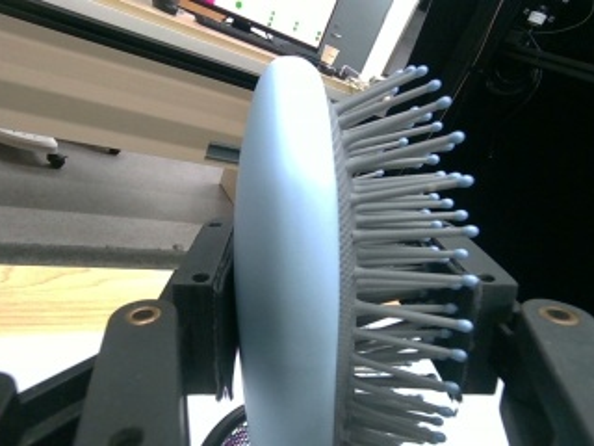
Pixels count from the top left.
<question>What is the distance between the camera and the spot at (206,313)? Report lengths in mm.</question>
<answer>about 78 mm</answer>
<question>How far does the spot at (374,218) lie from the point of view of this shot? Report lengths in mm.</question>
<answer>about 89 mm</answer>
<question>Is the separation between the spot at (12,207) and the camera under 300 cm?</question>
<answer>yes</answer>
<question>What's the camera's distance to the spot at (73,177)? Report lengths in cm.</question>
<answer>about 160.0 cm</answer>
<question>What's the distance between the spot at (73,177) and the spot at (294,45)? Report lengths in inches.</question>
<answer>about 40.9 in</answer>
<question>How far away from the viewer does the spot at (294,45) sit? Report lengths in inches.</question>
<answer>about 63.4 in</answer>
